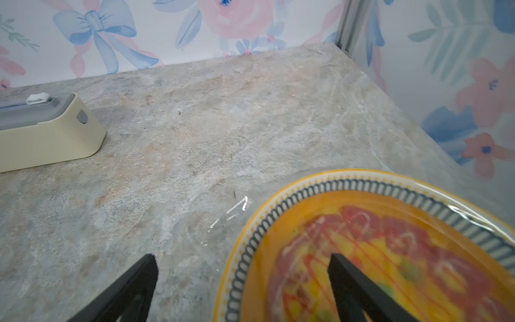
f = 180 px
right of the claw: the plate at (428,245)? yes
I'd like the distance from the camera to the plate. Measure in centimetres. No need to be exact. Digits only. 12
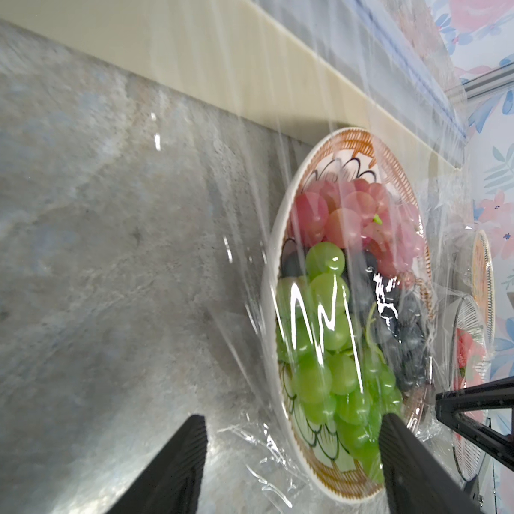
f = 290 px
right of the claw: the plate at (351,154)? yes
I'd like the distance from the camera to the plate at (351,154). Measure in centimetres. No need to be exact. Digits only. 17
